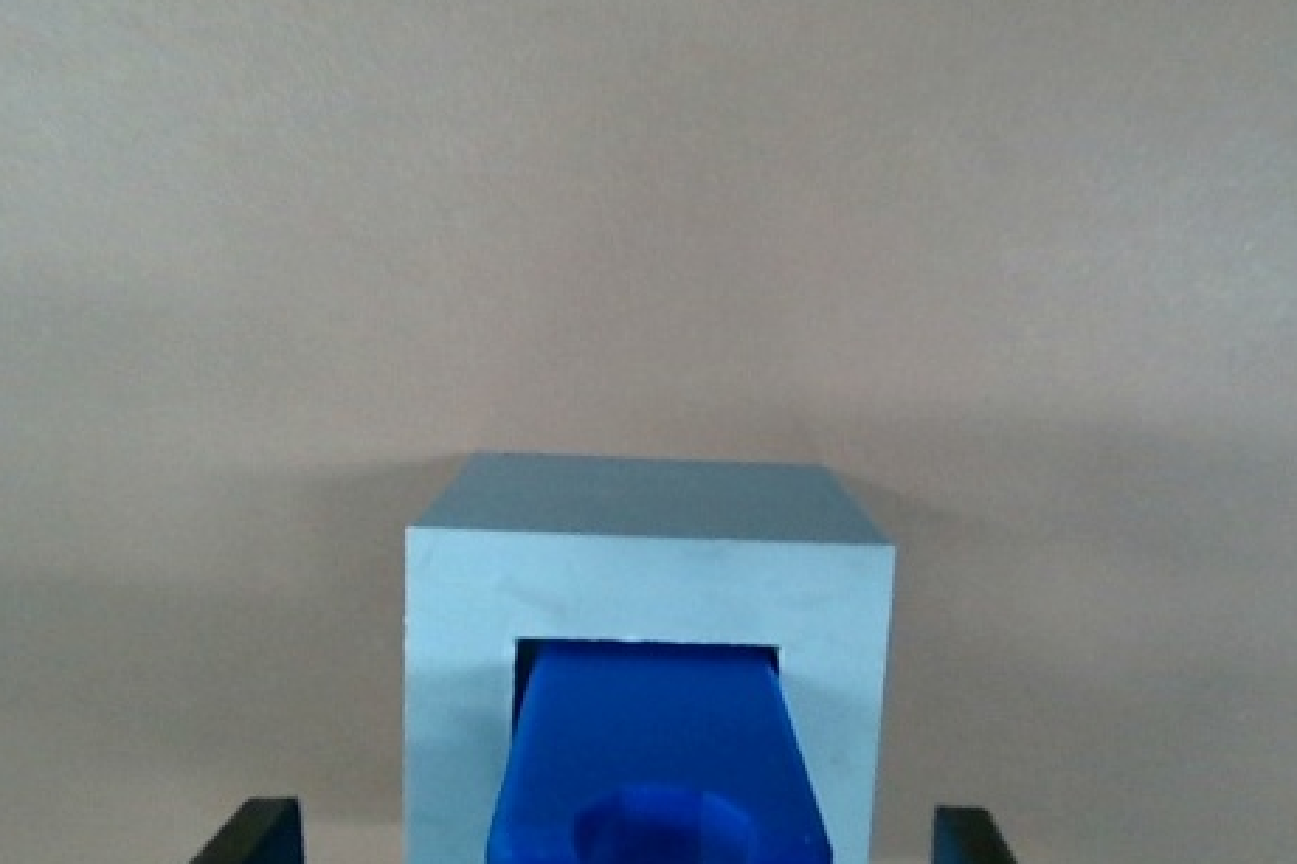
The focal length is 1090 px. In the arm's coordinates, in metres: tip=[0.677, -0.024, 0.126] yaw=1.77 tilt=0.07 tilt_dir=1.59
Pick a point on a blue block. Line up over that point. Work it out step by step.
Blue block: pixel (656, 851)
Spot straight below the gripper: (636, 804)
Error right in the image ~ 0.003 m
Error up in the image ~ -0.006 m
Image right, in the arm's axes = (cos(yaw), sin(yaw)) = (cos(1.77), sin(1.77)) = (-0.198, 0.980)
Image up, in the arm's axes = (-sin(yaw), cos(yaw)) = (-0.980, -0.198)
Move = error right * image right + error up * image up = 0.003 * (-0.198, 0.980) + (-0.006) * (-0.980, -0.198) = (0.005, 0.004) m
New position = tip + move = (0.677, -0.024) + (0.005, 0.004) = (0.682, -0.020) m
Distance to move = sqrt(0.005**2 + 0.004**2) = 0.006 m
Already lined up (within 0.02 m)? 0.006 < 0.02, so yes
